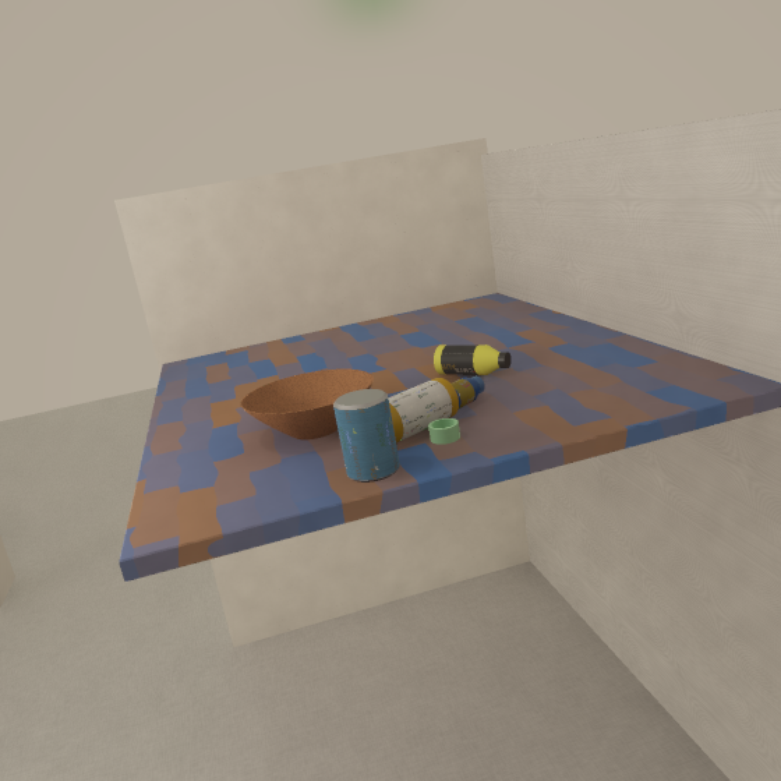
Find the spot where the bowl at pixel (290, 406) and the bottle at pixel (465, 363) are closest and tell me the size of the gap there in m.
About 0.18 m
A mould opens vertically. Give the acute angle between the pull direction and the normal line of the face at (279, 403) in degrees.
About 45 deg
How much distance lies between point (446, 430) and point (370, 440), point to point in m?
About 0.15 m
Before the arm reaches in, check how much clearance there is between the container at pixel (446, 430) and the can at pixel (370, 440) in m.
About 0.08 m
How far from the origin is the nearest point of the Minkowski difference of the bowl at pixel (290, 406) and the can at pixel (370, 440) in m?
About 0.09 m
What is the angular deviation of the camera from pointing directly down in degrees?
About 73 deg
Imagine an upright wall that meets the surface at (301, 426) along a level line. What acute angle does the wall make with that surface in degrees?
About 45 deg
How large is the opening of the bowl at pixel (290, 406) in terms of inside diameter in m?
About 0.22 m
